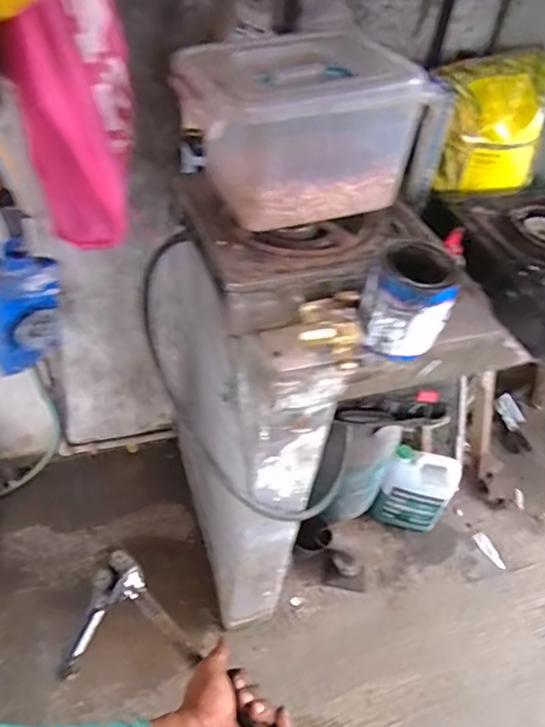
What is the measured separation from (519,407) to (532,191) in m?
1.073

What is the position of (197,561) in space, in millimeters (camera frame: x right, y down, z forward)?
(-195, 516, 1422)

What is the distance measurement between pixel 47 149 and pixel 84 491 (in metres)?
1.157

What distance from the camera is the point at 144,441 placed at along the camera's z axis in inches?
62.65

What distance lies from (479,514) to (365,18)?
1.291 metres

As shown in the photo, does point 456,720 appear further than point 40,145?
Yes

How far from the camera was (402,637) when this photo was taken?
1.337 m

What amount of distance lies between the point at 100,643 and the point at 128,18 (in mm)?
1309

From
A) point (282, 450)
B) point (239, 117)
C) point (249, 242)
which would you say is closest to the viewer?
point (239, 117)

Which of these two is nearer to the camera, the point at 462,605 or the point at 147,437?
the point at 462,605

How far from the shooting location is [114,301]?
121.4cm

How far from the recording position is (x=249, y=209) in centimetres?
67.9

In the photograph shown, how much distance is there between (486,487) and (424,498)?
306mm

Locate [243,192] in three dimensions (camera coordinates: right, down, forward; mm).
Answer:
(-36, -213, 678)

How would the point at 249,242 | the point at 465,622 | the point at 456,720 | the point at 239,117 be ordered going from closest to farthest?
the point at 239,117 → the point at 249,242 → the point at 456,720 → the point at 465,622

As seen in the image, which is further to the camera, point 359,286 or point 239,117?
point 359,286

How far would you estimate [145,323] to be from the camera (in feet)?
4.312

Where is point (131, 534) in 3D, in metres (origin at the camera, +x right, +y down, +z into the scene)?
(-0.373, 0.453, 1.443)

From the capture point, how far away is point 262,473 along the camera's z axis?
89.6 cm

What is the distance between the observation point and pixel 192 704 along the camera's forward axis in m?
0.490

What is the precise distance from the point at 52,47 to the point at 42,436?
3.806 feet

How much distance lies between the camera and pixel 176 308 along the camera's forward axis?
1.309 metres

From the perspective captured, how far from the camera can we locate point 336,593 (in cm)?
138.2
